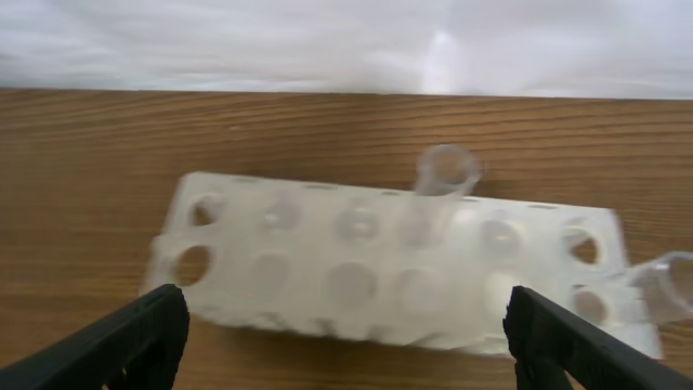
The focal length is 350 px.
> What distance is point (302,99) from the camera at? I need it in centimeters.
28.6
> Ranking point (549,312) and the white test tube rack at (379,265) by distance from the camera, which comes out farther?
white test tube rack at (379,265)
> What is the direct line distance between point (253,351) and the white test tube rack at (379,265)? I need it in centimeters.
11.4
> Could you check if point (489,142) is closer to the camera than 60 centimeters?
yes
